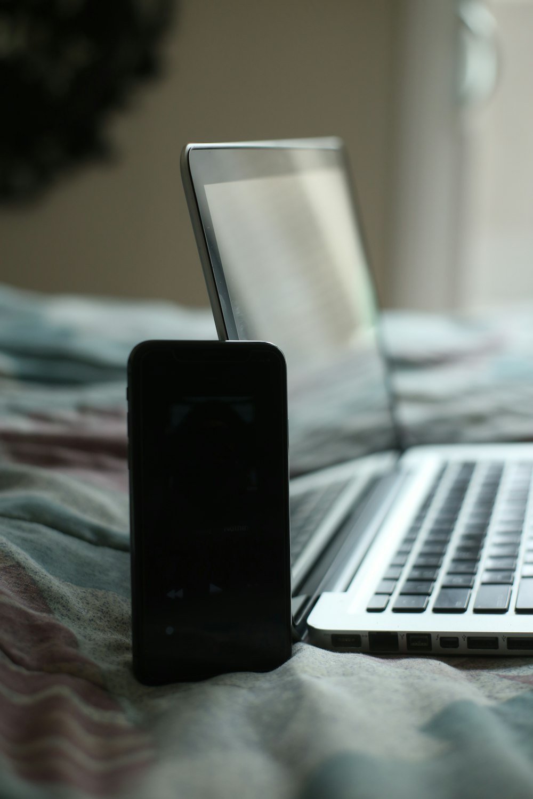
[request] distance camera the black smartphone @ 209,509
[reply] 492 millimeters
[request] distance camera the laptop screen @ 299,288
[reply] 736 millimeters
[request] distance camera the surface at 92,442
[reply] 810 millimeters
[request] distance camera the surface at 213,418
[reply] 493 millimeters
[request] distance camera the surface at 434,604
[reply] 523 millimeters
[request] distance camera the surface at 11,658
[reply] 481 millimeters
